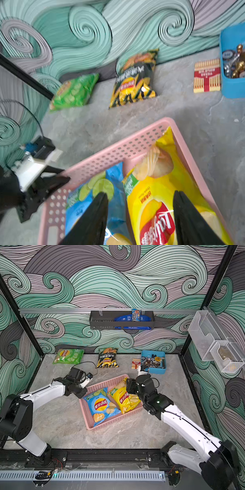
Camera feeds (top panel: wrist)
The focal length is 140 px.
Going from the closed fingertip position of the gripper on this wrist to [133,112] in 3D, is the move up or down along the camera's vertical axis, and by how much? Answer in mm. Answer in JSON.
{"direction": "up", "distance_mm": 78}

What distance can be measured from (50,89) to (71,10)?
0.46 meters

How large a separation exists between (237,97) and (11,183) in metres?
0.51

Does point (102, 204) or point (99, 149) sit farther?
point (99, 149)

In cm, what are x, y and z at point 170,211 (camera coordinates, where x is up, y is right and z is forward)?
(-11.7, 6.8, 18.9)

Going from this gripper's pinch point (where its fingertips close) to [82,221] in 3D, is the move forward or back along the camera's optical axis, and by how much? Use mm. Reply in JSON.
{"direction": "back", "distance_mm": 22}

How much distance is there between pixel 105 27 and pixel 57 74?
0.36 meters

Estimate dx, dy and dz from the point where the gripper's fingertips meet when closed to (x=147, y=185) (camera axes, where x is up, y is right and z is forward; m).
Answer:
(-0.050, 0.031, 0.136)

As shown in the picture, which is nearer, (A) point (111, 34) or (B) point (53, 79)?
(A) point (111, 34)

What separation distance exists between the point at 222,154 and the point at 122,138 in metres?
0.26

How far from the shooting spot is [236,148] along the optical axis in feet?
0.85

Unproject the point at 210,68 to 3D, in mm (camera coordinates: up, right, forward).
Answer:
(138, 245, 353)

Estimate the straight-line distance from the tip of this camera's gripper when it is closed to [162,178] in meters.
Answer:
0.14

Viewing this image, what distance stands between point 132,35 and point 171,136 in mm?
385

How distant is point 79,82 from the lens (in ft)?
2.05

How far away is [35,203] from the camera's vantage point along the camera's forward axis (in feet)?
0.99

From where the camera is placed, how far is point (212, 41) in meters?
0.42

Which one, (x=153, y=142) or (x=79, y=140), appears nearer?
(x=153, y=142)

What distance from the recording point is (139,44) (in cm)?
49.7

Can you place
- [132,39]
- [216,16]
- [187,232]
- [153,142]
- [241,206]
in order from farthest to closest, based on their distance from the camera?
[132,39] → [216,16] → [153,142] → [241,206] → [187,232]

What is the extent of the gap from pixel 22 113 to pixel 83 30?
19.61 inches

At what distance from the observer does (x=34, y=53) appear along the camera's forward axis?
0.63m

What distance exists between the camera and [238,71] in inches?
12.13

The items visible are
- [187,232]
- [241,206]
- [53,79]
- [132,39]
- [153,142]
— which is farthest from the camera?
[53,79]

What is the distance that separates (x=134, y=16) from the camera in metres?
0.43

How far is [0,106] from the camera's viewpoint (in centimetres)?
67.4

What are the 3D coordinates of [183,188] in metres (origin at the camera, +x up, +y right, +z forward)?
(-0.092, 0.092, 0.199)
